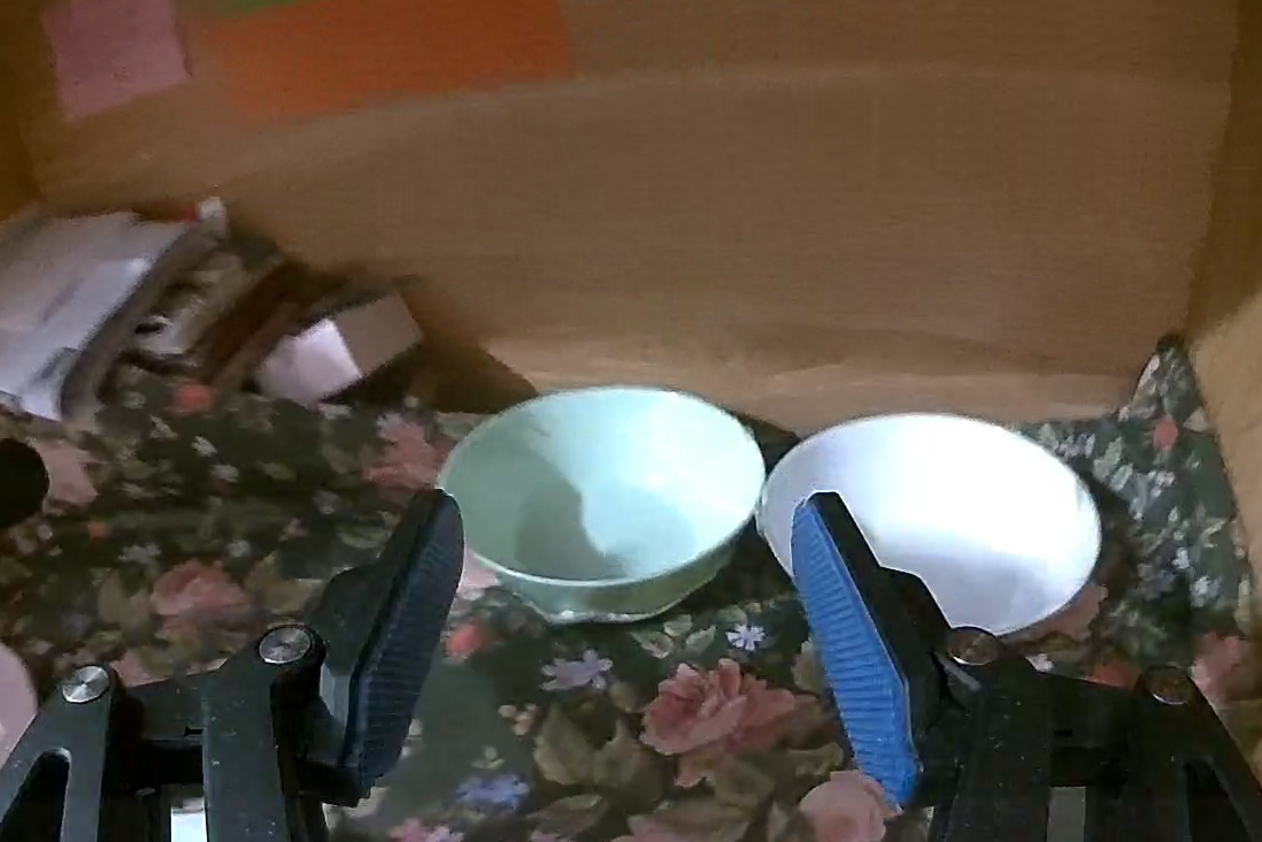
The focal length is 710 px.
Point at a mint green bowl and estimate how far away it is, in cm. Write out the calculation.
Location: (603, 495)
Opposite edges: (477, 561), (749, 432)
Span in pixels = √((749 - 477)² + (561 - 432)²) = 301 px
Physical span ≈ 14.1 cm
Depth = focal length × physical span / span in pixels = 710 × 14.1 / 301 = 33.3 cm
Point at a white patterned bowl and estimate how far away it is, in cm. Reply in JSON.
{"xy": [943, 523], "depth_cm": 30.6}
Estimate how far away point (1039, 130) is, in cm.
26.6
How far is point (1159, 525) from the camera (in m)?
0.279
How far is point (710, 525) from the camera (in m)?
0.319
